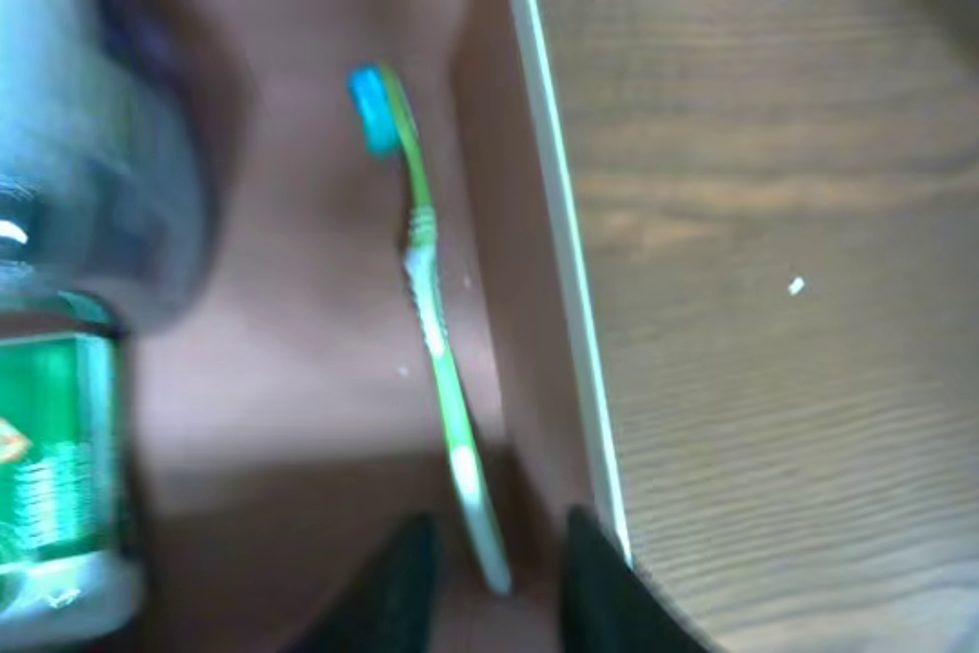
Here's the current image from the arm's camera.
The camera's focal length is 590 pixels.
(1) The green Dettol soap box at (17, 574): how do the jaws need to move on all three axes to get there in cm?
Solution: left by 12.5 centimetres, down by 5.7 centimetres, forward by 4.1 centimetres
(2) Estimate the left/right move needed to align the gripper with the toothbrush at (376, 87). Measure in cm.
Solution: left by 3.8 centimetres
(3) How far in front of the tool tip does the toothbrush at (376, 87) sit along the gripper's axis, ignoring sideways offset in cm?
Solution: 15.6 centimetres
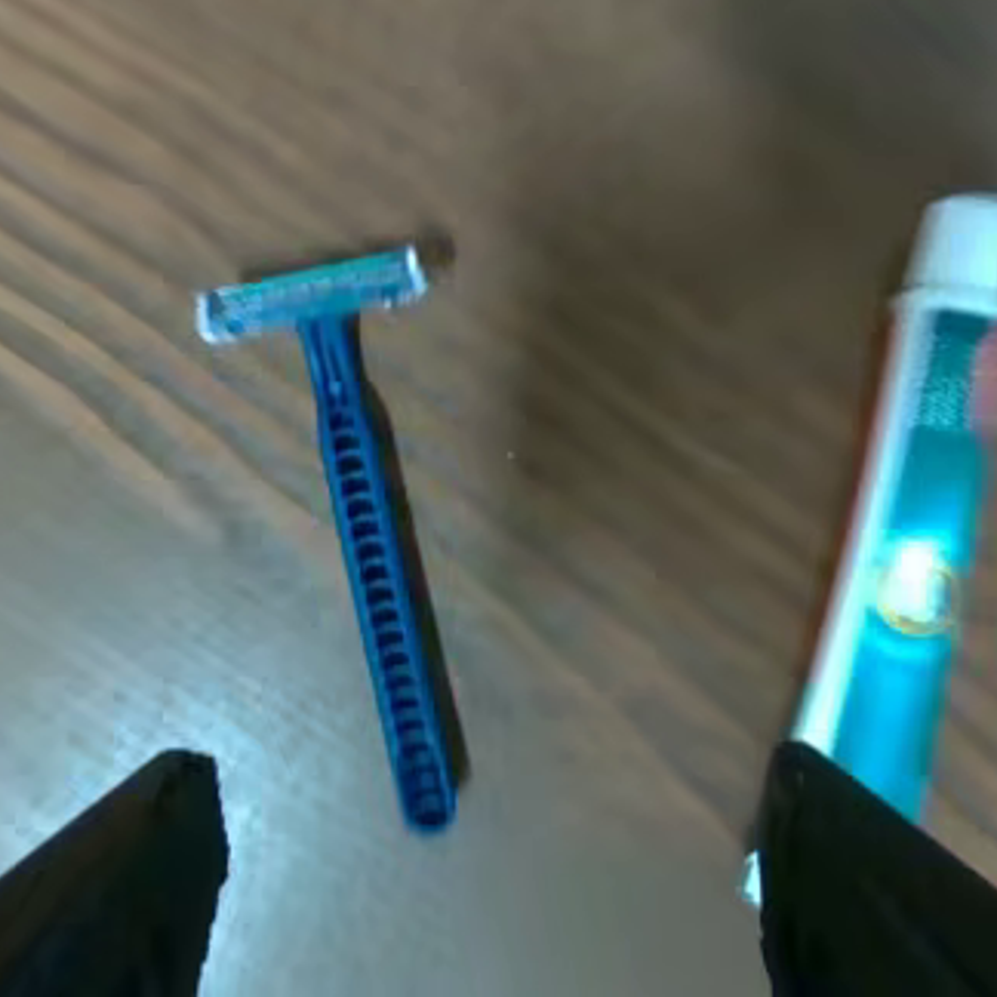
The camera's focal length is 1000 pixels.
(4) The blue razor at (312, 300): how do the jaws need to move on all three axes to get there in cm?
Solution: left by 3.0 centimetres, up by 1.1 centimetres, forward by 12.0 centimetres
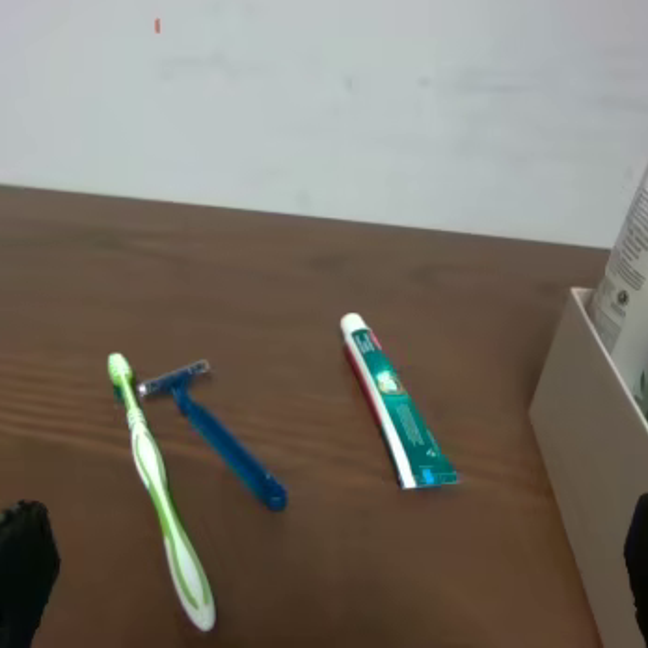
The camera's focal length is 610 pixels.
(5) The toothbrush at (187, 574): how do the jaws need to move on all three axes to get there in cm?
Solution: left by 5.9 centimetres, down by 13.9 centimetres, forward by 11.0 centimetres
